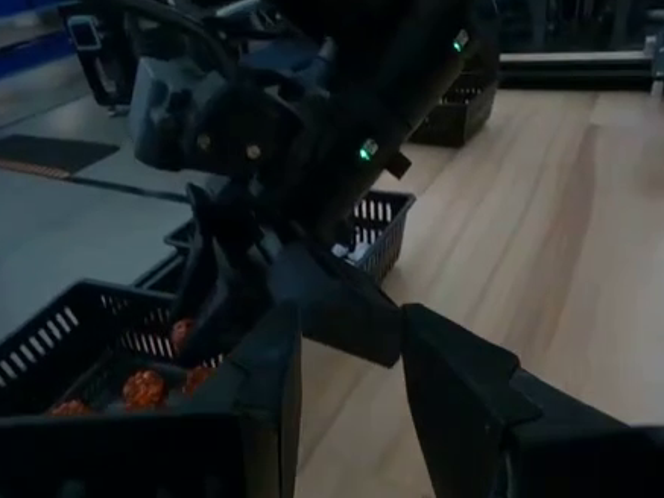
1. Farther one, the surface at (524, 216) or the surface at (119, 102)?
Probably the surface at (119, 102).
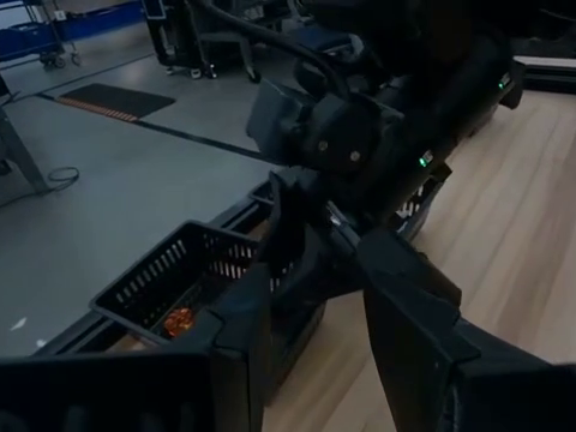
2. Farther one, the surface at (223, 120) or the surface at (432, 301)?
Probably the surface at (223, 120).
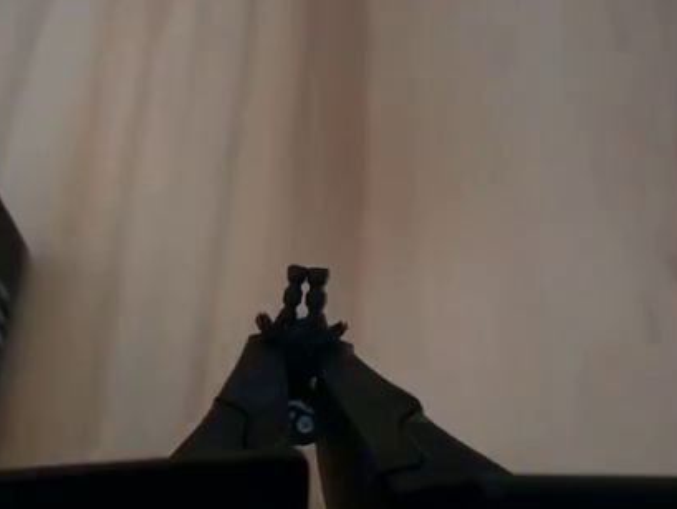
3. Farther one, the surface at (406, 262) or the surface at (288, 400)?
Probably the surface at (406, 262).
